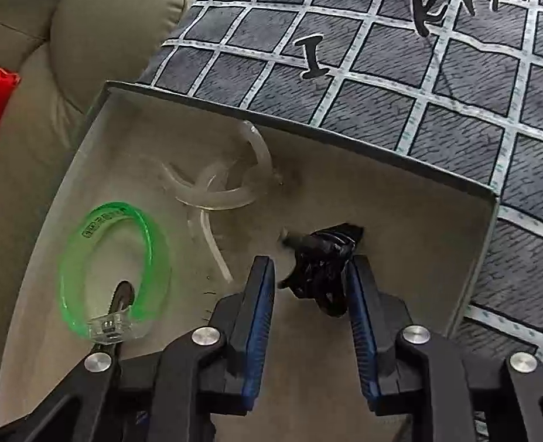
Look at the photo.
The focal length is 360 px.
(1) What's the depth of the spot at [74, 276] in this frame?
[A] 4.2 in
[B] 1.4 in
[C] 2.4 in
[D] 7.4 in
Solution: [D] 7.4 in
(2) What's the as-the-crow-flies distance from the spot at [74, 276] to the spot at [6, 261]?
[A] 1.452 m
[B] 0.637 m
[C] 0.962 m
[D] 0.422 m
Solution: [D] 0.422 m
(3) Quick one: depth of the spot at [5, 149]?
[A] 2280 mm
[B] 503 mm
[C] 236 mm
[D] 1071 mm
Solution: [B] 503 mm
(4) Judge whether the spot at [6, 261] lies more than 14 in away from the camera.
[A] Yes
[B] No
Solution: [A] Yes
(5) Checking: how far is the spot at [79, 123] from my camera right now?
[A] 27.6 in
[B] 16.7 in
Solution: [B] 16.7 in
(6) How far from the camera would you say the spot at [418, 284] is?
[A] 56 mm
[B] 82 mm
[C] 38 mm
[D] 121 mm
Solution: [D] 121 mm
